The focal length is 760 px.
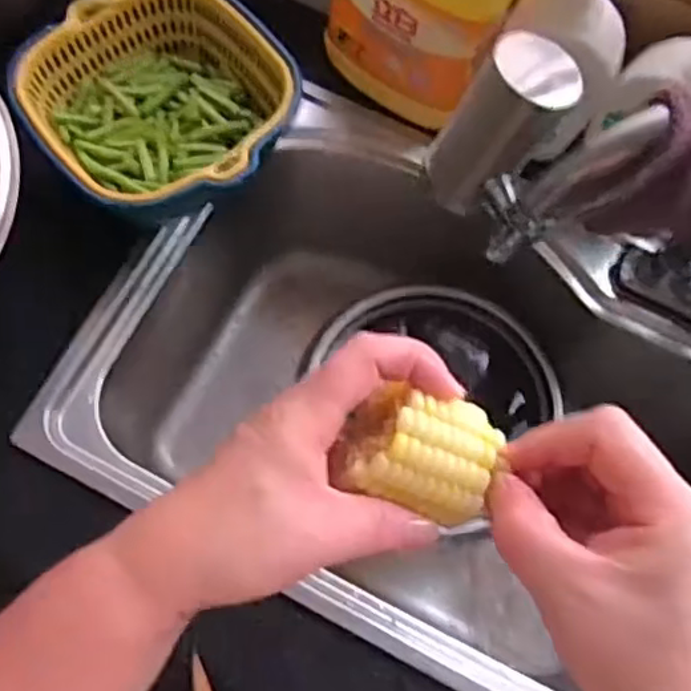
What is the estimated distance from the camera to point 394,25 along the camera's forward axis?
62.8 centimetres

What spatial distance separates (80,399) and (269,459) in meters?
0.393

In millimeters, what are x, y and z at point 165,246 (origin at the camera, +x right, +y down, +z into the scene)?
(-162, -87, 665)

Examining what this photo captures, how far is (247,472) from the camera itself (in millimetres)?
269

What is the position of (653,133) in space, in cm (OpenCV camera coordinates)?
(16.4, -11.3, 43.0)

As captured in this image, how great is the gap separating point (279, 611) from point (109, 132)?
0.424m

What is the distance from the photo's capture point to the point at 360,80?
706 millimetres

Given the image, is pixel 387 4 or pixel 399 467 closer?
pixel 399 467

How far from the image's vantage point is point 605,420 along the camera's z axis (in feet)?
0.922

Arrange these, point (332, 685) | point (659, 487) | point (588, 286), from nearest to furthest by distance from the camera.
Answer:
point (659, 487) < point (332, 685) < point (588, 286)

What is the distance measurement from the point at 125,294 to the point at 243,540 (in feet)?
1.402

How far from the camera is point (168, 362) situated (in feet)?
2.365

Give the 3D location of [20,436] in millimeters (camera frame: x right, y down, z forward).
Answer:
(-264, 74, 589)

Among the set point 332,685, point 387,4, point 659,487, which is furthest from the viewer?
point 387,4

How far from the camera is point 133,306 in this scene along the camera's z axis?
649 mm

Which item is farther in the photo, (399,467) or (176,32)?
(176,32)

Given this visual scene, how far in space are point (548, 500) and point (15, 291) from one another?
657mm

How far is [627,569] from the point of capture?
26.6 centimetres

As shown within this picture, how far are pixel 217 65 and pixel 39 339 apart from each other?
0.356m

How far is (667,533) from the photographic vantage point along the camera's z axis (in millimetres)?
265

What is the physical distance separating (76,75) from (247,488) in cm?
52.4

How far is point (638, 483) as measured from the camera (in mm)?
271

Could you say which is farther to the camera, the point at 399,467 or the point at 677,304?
the point at 677,304
